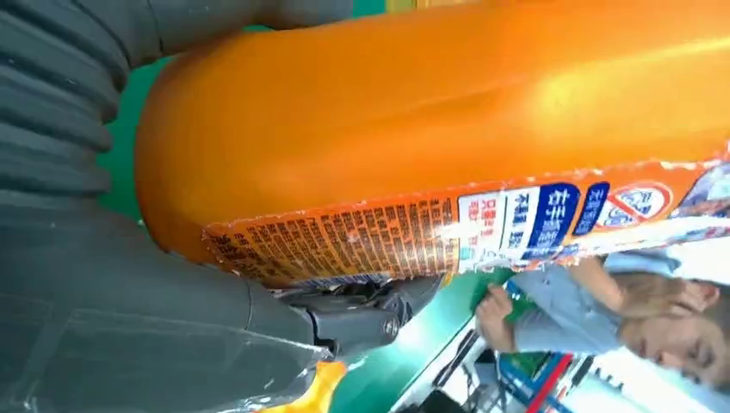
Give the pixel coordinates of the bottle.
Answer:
[429, 129]

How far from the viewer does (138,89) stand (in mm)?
218
